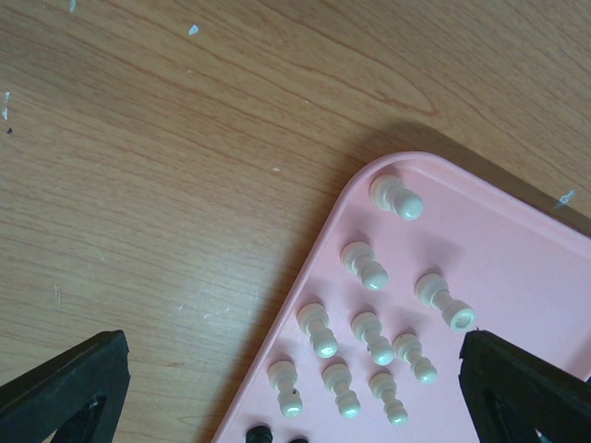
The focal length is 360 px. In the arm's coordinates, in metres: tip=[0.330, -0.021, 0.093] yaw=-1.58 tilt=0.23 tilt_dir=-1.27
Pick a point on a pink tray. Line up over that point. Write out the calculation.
Pink tray: pixel (508, 258)
Where the gripper would land: (256, 236)
Offset right in the picture ~ 0.140 m
Offset up in the picture ~ -0.025 m
Picture right, in the arm's axes = (cos(yaw), sin(yaw)) = (cos(-1.58), sin(-1.58)) = (-0.009, -1.000)
Picture up, in the arm's axes = (-sin(yaw), cos(yaw)) = (1.000, -0.009)
Move = offset right * picture right + offset up * picture up = 0.140 * (-0.009, -1.000) + (-0.025) * (1.000, -0.009) = (-0.026, -0.140) m
New position = tip + move = (0.330, -0.021) + (-0.026, -0.140) = (0.304, -0.161) m
Distance to move = sqrt((-0.026)**2 + (-0.140)**2) = 0.142 m
Already lined up (within 0.02 m)? 0.142 >= 0.02, so no
